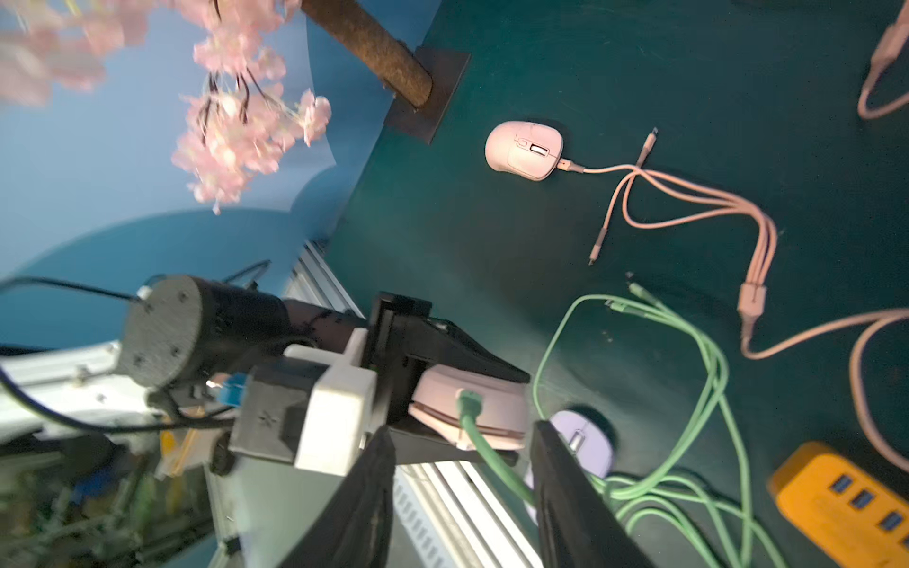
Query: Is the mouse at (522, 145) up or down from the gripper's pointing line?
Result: Up.
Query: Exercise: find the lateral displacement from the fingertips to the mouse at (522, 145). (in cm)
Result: Right: 7.6 cm.
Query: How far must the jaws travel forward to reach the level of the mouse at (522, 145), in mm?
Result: About 334 mm.
